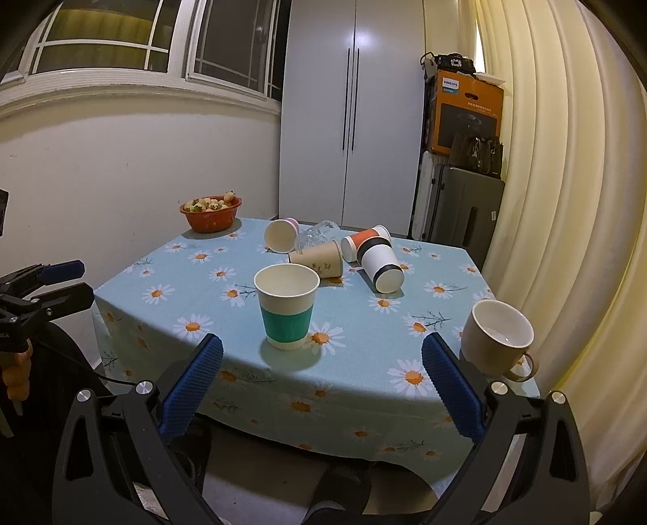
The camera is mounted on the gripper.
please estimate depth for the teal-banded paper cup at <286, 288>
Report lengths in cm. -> The camera is 31.1 cm from the teal-banded paper cup at <286, 288>.
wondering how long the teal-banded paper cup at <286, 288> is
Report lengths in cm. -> 10.7 cm end to end.
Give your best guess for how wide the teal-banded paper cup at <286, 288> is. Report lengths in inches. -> The teal-banded paper cup at <286, 288>: about 2.5 in.
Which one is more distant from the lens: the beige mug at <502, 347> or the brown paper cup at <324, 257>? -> Probably the brown paper cup.
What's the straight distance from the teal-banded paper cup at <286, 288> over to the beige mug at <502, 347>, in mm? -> roughly 275 mm
